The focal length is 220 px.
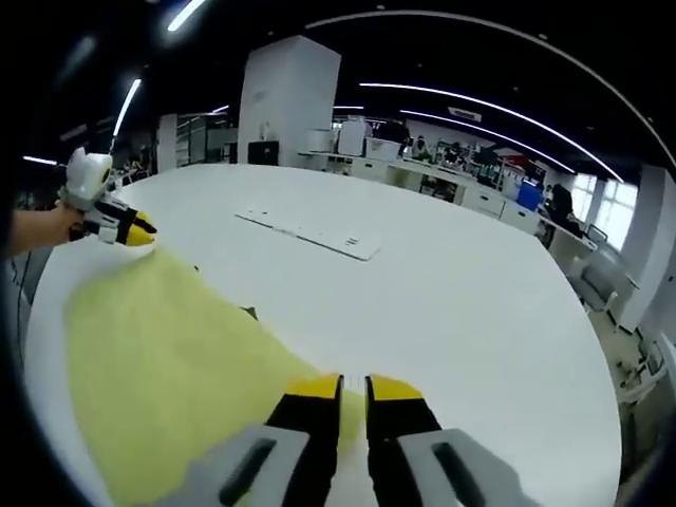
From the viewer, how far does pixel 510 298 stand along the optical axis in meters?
0.267

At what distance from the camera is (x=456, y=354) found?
182 millimetres

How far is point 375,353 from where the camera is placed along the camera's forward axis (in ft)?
0.588

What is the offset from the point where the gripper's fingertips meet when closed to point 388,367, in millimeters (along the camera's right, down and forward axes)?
(20, 23, 40)

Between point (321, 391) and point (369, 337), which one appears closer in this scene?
point (321, 391)

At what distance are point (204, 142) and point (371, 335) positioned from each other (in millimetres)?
6449

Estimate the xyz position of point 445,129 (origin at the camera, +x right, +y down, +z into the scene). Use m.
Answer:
(2.666, -3.944, 4.890)

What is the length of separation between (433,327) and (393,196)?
53.0cm

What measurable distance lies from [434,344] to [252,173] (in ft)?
3.083

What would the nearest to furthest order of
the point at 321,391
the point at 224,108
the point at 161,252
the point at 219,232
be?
1. the point at 321,391
2. the point at 161,252
3. the point at 219,232
4. the point at 224,108

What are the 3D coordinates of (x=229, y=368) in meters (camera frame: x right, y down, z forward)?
(-0.089, 0.072, 0.137)

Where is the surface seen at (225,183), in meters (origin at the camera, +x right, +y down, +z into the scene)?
(-0.438, -0.309, 0.656)

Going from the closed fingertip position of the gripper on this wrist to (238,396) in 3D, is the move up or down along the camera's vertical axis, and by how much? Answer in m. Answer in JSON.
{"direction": "down", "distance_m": 0.029}

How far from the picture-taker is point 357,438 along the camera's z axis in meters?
0.114

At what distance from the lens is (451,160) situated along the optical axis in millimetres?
4602

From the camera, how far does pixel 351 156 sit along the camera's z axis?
209.6 cm

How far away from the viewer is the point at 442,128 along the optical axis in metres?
4.913

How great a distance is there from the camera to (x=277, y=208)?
1.470ft

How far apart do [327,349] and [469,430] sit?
13.5cm

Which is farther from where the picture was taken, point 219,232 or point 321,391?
point 219,232

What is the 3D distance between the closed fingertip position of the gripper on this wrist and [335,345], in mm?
59

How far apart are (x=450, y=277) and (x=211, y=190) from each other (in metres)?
0.690

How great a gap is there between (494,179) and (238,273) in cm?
583.6

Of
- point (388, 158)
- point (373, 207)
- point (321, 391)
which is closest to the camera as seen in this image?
point (321, 391)

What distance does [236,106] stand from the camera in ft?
7.546

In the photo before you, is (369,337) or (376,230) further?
(376,230)

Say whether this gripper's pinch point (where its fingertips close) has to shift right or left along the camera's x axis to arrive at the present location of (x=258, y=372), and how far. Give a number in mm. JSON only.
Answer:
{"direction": "left", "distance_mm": 78}
